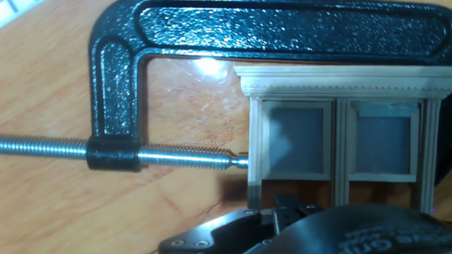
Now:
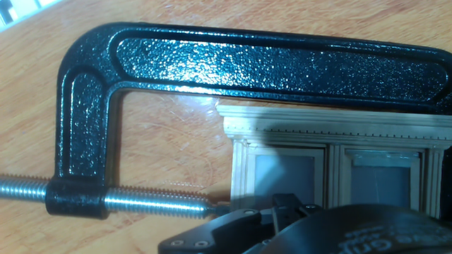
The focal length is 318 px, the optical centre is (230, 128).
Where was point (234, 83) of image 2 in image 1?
[248, 46]
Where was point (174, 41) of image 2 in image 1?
[191, 9]
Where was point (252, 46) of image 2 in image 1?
[263, 10]
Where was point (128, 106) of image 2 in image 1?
[153, 72]
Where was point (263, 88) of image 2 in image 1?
[275, 49]
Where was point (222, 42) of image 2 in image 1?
[235, 7]
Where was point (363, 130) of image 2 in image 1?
[368, 84]
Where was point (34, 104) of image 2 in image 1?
[67, 73]
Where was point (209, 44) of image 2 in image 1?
[223, 9]
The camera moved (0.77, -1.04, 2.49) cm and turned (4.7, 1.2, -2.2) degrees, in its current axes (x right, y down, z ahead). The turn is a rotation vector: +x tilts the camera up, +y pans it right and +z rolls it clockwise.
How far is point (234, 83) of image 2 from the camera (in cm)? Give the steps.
Same point in image 1: (248, 46)
Lens distortion: small
Corrected for the turn = (248, 46) rotated by (-4.7, -1.2, 2.2) degrees = (244, 74)
Disparity in x = 244 - 234 = 10 px
Pixels from centre = 244 - 230 = 14 px
Depth = (focal length * move right - pixels from centre * move ahead) / disparity = (318 * 0.77 - 14 * 2.49) / 10 = (244.86 - 34.86) / 10 = 210 / 10 = 21.0 cm
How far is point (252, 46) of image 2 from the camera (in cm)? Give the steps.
Same point in image 1: (263, 10)
Lens distortion: small
Corrected for the turn = (263, 10) rotated by (-4.7, -1.2, 2.2) degrees = (259, 40)
Disparity in x = 259 - 252 = 7 px, too small to triangulate
Estimated depth ≈ 21.5 cm
